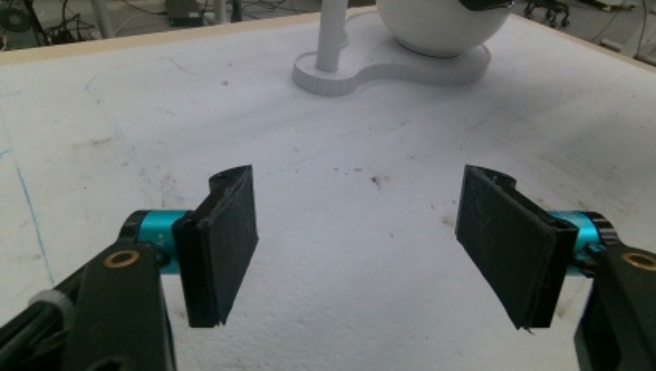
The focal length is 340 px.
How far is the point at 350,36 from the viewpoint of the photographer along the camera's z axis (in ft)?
1.176

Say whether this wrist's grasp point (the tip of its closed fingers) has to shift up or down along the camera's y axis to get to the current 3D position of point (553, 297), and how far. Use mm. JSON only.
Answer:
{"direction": "down", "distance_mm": 18}

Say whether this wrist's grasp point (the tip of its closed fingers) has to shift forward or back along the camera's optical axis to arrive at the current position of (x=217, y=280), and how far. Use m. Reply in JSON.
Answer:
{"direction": "back", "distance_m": 0.035}

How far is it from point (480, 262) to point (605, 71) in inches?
19.71

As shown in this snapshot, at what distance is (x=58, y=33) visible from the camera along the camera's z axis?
1419 millimetres

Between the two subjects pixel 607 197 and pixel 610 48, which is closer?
pixel 607 197

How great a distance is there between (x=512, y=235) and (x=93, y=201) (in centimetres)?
19.0

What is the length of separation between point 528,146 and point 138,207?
0.941 feet

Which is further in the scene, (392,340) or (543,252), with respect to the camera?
(392,340)

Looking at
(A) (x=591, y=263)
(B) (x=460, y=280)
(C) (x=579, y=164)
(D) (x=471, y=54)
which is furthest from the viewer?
(D) (x=471, y=54)

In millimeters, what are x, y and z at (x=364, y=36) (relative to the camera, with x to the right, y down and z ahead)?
(41, -161, 363)

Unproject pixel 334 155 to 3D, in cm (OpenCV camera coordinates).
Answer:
(0.6, -2.0, 23.0)

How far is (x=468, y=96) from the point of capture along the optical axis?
1.075ft

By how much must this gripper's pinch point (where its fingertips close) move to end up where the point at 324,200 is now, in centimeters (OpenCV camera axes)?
(-1.2, 0.3, 8.5)

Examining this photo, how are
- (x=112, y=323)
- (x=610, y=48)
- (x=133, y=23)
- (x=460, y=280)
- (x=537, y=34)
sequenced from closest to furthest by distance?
(x=112, y=323), (x=460, y=280), (x=537, y=34), (x=133, y=23), (x=610, y=48)

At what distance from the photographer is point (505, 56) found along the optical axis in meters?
0.434

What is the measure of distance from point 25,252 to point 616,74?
2.010 feet

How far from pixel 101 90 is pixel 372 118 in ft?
0.678

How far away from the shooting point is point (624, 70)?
0.452 m

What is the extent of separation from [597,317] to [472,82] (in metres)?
0.331

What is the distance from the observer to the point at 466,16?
0.961 ft

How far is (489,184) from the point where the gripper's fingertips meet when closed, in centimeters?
4.0

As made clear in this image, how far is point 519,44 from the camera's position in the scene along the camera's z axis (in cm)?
47.7

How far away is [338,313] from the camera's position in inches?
5.82

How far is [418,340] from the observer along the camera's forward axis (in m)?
0.144

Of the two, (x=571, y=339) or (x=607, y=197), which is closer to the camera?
(x=571, y=339)

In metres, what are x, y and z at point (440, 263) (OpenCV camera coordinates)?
(0.060, 0.042, 0.176)
